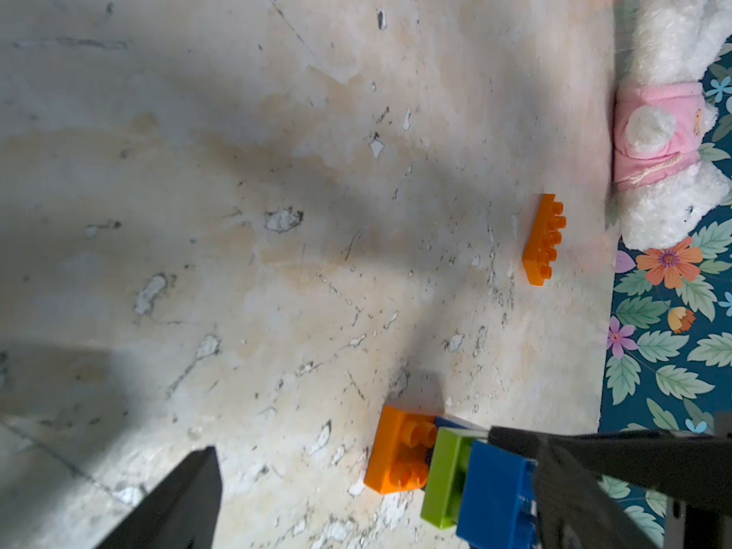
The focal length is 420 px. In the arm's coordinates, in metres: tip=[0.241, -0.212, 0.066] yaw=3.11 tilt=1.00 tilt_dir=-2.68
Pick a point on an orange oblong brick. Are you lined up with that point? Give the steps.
Orange oblong brick: pixel (399, 470)
Where the gripper would land if lowered straight down: (242, 405)
Offset right in the picture ≈ 0.068 m
Offset up in the picture ≈ -0.050 m
Picture right, in the arm's axes = (cos(yaw), sin(yaw)) = (cos(3.11), sin(3.11)) = (-1.000, 0.032)
Picture up, in the arm's axes = (-sin(yaw), cos(yaw)) = (-0.032, -1.000)
Move = offset right × picture right + offset up × picture up = 0.068 × (-1.000, 0.032) + (-0.050) × (-0.032, -1.000) = (-0.066, 0.052) m
Target = tip + move = (0.241, -0.212) + (-0.066, 0.052) = (0.175, -0.160) m
Distance to move = √((-0.066)² + 0.052²) = 0.084 m
Lined up (within 0.02 m)? 0.084 ≥ 0.02, so no
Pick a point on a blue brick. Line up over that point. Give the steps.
Blue brick: pixel (498, 530)
Where the gripper would land if lowered straight down: (242, 405)
Offset right in the picture ≈ 0.058 m
Offset up in the picture ≈ -0.047 m
Picture right, in the arm's axes = (cos(yaw), sin(yaw)) = (cos(3.11), sin(3.11)) = (-1.000, 0.032)
Picture up, in the arm's axes = (-sin(yaw), cos(yaw)) = (-0.032, -1.000)
Move = offset right × picture right + offset up × picture up = 0.058 × (-1.000, 0.032) + (-0.047) × (-0.032, -1.000) = (-0.056, 0.049) m
Target = tip + move = (0.241, -0.212) + (-0.056, 0.049) = (0.185, -0.163) m
Distance to move = √((-0.056)² + 0.049²) = 0.074 m
Lined up already (within 0.02 m)? 0.074 ≥ 0.02, so no
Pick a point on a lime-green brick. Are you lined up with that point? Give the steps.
Lime-green brick: pixel (452, 444)
Where the gripper would land if lowered straight down: (242, 405)
Offset right in the picture ≈ 0.072 m
Offset up in the picture ≈ -0.034 m
Picture right, in the arm's axes = (cos(yaw), sin(yaw)) = (cos(3.11), sin(3.11)) = (-1.000, 0.032)
Picture up, in the arm's axes = (-sin(yaw), cos(yaw)) = (-0.032, -1.000)
Move = offset right × picture right + offset up × picture up = 0.072 × (-1.000, 0.032) + (-0.034) × (-0.032, -1.000) = (-0.071, 0.036) m
Target = tip + move = (0.241, -0.212) + (-0.071, 0.036) = (0.170, -0.176) m
Distance to move = √((-0.071)² + 0.036²) = 0.080 m
Lined up (within 0.02 m)? 0.080 ≥ 0.02, so no
